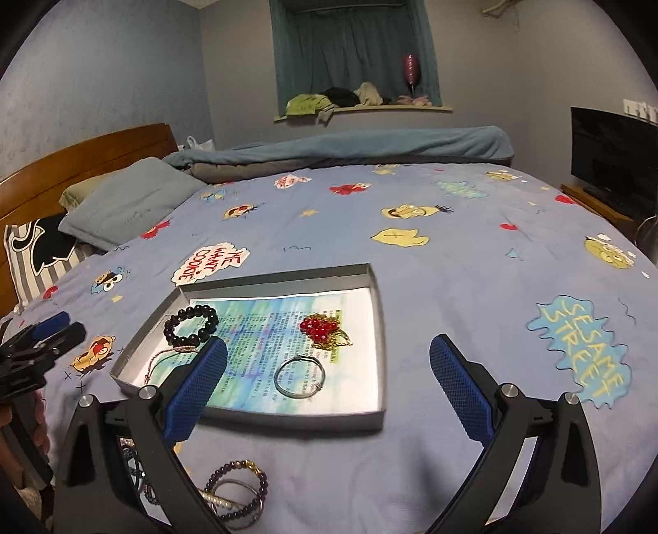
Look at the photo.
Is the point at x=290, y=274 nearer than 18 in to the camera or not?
yes
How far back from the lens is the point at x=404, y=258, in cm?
The point at x=404, y=258 sits about 36.2 cm away.
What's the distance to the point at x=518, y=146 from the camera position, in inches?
Depth: 67.0 in.
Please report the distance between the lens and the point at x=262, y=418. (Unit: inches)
6.1 in.
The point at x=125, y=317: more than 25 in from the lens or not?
no
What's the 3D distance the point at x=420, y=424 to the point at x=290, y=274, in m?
The distance is about 0.230 m.
